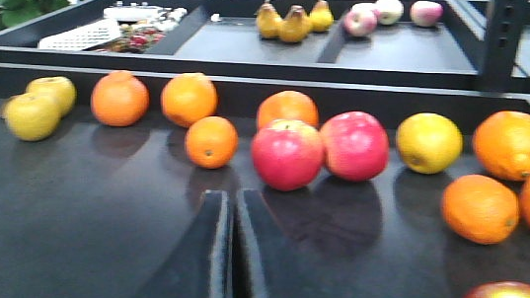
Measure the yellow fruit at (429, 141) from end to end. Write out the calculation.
True size ≈ 8.3 cm
Endpoints: (429, 112), (429, 173)
Size in the image = 173 − 112 = 61 px
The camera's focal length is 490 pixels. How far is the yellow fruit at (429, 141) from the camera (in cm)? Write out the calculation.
Depth = focal length × true size / size in the image = 490 × 8.3 / 61 = 66.7 cm
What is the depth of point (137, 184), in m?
0.687
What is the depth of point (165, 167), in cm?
73.1
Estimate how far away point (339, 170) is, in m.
0.647
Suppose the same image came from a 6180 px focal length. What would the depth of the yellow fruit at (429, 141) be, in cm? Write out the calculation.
Depth = focal length × true size / size in the image = 6180 × 8.3 / 61 = 840.9 cm
